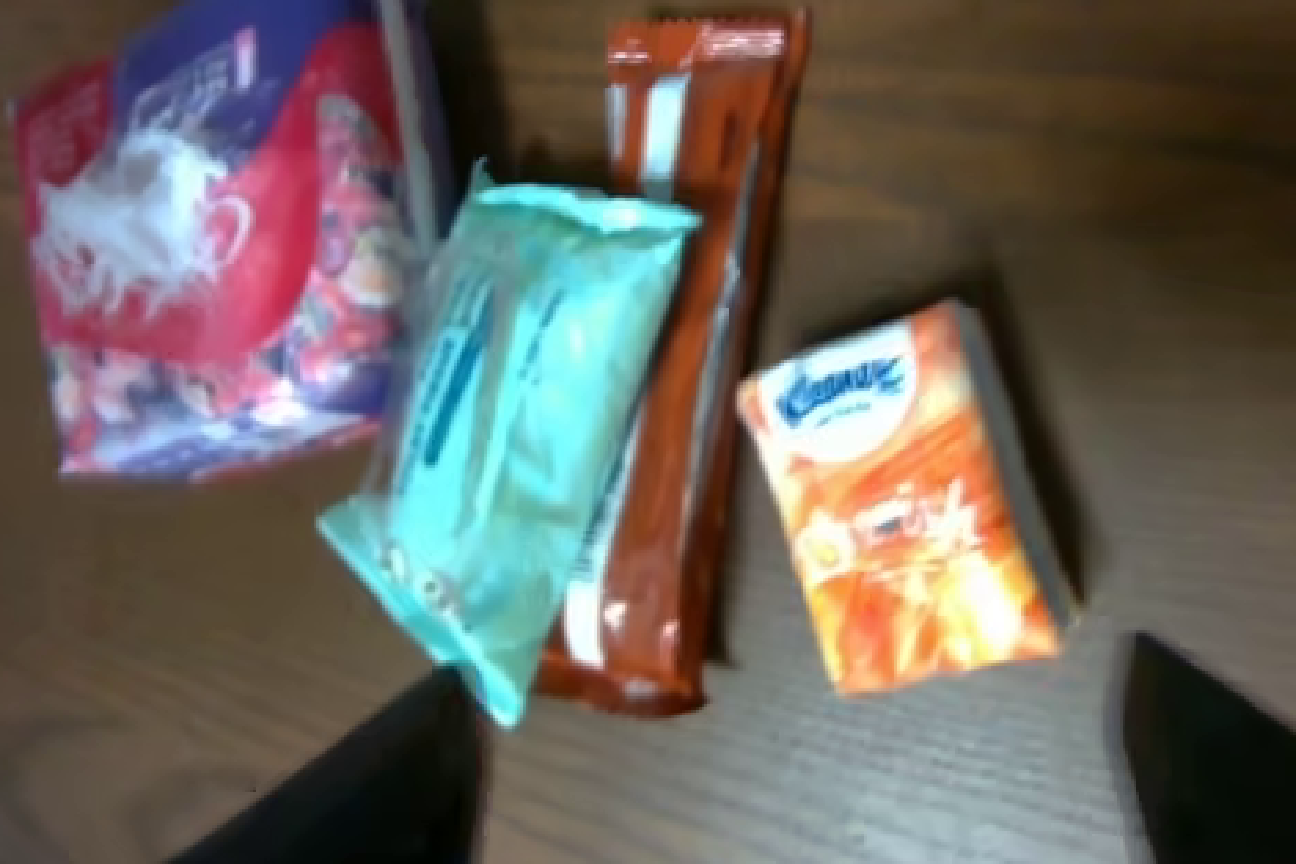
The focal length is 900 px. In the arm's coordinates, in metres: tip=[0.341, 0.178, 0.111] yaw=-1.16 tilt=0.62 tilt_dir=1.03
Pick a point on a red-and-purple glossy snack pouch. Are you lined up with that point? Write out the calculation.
Red-and-purple glossy snack pouch: at (207, 240)
Going straight down, the gripper lands at: (952, 606)
Gap right in the image ~ -0.179 m
Gap up in the image ~ 0.083 m
Image right, in the arm's axes = (cos(yaw), sin(yaw)) = (cos(-1.16), sin(-1.16)) = (0.399, -0.917)
Image up, in the arm's axes = (-sin(yaw), cos(yaw)) = (0.917, 0.399)
Move = gap right * image right + gap up * image up = -0.179 * (0.399, -0.917) + 0.083 * (0.917, 0.399) = (0.005, 0.197) m
Target = tip + move = (0.341, 0.178) + (0.005, 0.197) = (0.346, 0.375) m
Distance to move = sqrt(0.005**2 + 0.197**2) = 0.197 m
Lined up (within 0.02 m)? 0.197 >= 0.02, so no
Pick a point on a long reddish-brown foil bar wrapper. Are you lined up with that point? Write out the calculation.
Long reddish-brown foil bar wrapper: at (727, 240)
Going straight down, the gripper lands at: (952, 606)
Gap right in the image ~ -0.054 m
Gap up in the image ~ 0.081 m
Image right, in the arm's axes = (cos(yaw), sin(yaw)) = (cos(-1.16), sin(-1.16)) = (0.399, -0.917)
Image up, in the arm's axes = (-sin(yaw), cos(yaw)) = (0.917, 0.399)
Move = gap right * image right + gap up * image up = -0.054 * (0.399, -0.917) + 0.081 * (0.917, 0.399) = (0.053, 0.082) m
Target = tip + move = (0.341, 0.178) + (0.053, 0.082) = (0.394, 0.260) m
Distance to move = sqrt(0.053**2 + 0.082**2) = 0.098 m
Lined up (within 0.02 m)? 0.098 >= 0.02, so no
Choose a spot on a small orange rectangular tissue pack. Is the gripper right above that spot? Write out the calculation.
Small orange rectangular tissue pack: at (909, 532)
Going straight down, the gripper lands at: (952, 606)
Gap right in the image ~ -0.008 m
Gap up in the image ~ 0.014 m
Image right, in the arm's axes = (cos(yaw), sin(yaw)) = (cos(-1.16), sin(-1.16)) = (0.399, -0.917)
Image up, in the arm's axes = (-sin(yaw), cos(yaw)) = (0.917, 0.399)
Move = gap right * image right + gap up * image up = -0.008 * (0.399, -0.917) + 0.014 * (0.917, 0.399) = (0.010, 0.013) m
Target = tip + move = (0.341, 0.178) + (0.010, 0.013) = (0.351, 0.191) m
Distance to move = sqrt(0.010**2 + 0.013**2) = 0.016 m
Lined up (within 0.02 m)? 0.016 < 0.02, so yes
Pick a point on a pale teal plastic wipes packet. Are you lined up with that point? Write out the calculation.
Pale teal plastic wipes packet: at (513, 422)
Going straight down, the gripper lands at: (952, 606)
Gap right in the image ~ -0.094 m
Gap up in the image ~ 0.038 m
Image right, in the arm's axes = (cos(yaw), sin(yaw)) = (cos(-1.16), sin(-1.16)) = (0.399, -0.917)
Image up, in the arm's axes = (-sin(yaw), cos(yaw)) = (0.917, 0.399)
Move = gap right * image right + gap up * image up = -0.094 * (0.399, -0.917) + 0.038 * (0.917, 0.399) = (-0.003, 0.101) m
Target = tip + move = (0.341, 0.178) + (-0.003, 0.101) = (0.338, 0.279) m
Distance to move = sqrt((-0.003)**2 + 0.101**2) = 0.101 m
Lined up (within 0.02 m)? 0.101 >= 0.02, so no
